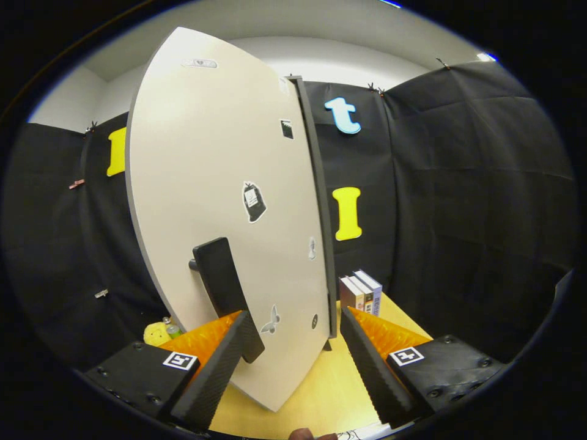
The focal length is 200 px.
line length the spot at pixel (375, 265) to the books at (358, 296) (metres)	0.541
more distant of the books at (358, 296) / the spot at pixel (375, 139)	spot at pixel (375, 139)
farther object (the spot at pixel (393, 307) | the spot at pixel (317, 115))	spot at pixel (317, 115)
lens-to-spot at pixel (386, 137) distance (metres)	0.920
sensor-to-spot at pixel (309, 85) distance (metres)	0.826
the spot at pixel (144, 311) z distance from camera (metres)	0.754
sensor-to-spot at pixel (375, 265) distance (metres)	1.012
